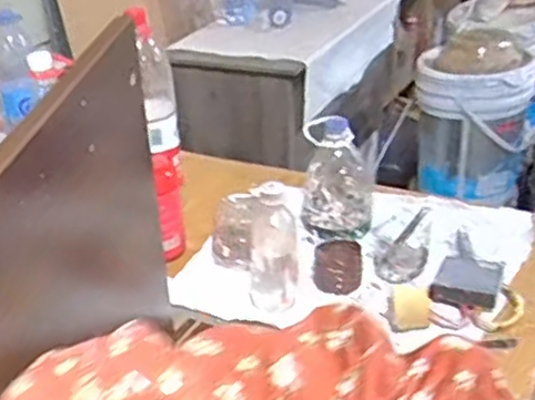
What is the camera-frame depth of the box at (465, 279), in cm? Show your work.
Opposite edges: (434, 276), (500, 291)
True size across the line of sight ≈ 8.5 cm
Size in pixels = √((500 − 434)² + (291 − 276)²) = 68 px
Focal length ≈ 710 px
Distance from the camera = focal length × true size ÷ size in pixels = 710 × 8.5 ÷ 68 = 88.8 cm
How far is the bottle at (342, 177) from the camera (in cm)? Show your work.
Opposite edges: (337, 115), (335, 238)
True size across the line of sight ≈ 18.1 cm
Size in pixels = √((337 − 335)² + (238 − 115)²) = 123 px
Distance from the camera = focal length × true size ÷ size in pixels = 710 × 18.1 ÷ 123 = 104.5 cm
